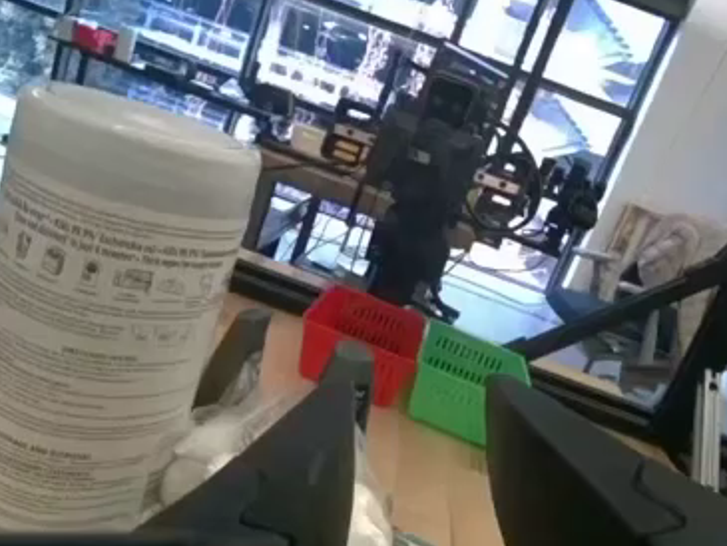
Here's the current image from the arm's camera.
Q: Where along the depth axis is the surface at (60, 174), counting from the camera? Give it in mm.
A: approximately 250 mm
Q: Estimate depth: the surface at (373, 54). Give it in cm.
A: approximately 416.5 cm
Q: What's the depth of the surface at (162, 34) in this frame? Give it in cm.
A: approximately 438.3 cm
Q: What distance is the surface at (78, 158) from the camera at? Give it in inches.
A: approximately 9.8 in
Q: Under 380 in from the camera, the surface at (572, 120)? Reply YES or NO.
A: YES
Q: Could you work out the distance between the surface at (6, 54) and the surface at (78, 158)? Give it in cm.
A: approximately 519.1 cm
